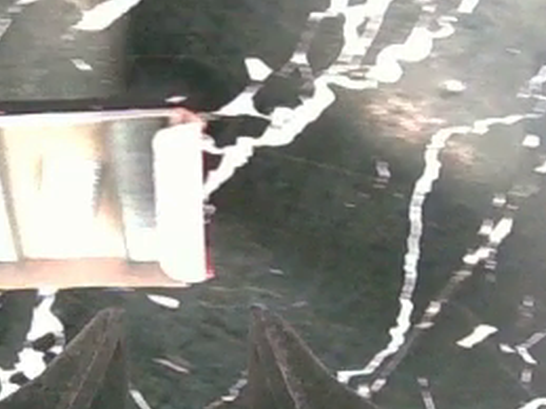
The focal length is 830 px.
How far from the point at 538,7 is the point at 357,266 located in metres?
0.069

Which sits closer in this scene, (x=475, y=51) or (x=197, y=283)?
(x=475, y=51)

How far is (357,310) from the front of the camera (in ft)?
0.670

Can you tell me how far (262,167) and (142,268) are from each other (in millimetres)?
36

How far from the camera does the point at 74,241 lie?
19.1 centimetres

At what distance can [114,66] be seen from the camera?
17.3 centimetres

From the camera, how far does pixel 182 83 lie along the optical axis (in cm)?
17.6

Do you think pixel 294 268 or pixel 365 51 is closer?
pixel 365 51

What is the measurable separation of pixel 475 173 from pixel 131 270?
0.264ft

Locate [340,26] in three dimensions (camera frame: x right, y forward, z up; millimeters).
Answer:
(13, 172, 36)

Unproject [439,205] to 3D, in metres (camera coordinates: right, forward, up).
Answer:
(0.037, 0.192, 0.000)

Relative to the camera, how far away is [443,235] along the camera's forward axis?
19.5cm

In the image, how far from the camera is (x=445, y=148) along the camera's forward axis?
0.186 meters

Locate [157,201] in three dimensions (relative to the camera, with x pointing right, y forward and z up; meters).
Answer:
(-0.025, 0.178, 0.001)

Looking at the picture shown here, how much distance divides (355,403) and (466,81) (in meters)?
0.097

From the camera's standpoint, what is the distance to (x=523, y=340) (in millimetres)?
210

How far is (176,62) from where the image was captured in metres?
0.174

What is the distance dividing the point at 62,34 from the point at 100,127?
21 mm

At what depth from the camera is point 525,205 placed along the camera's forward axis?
0.633 feet

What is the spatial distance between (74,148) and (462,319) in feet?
0.335
